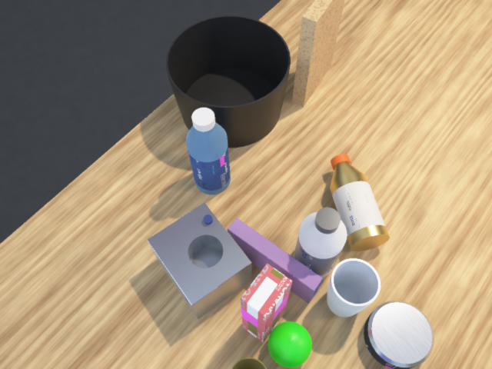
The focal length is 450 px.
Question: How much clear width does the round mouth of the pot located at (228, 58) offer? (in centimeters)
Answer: about 19.0 cm

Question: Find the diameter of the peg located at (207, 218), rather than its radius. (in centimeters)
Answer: about 1.3 cm

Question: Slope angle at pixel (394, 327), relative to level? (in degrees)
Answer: about 0°

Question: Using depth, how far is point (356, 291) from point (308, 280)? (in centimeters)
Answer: about 9.5 cm

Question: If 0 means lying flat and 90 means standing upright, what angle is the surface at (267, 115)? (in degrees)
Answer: about 86°

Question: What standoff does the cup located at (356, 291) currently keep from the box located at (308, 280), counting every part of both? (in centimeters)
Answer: about 0.9 cm

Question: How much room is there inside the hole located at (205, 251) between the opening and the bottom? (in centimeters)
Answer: about 4.5 cm

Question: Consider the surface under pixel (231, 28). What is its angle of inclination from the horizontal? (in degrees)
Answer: about 87°

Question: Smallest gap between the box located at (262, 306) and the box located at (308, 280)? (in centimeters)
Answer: about 3.1 cm

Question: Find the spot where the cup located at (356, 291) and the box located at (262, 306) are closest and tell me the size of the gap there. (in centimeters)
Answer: about 5.6 cm

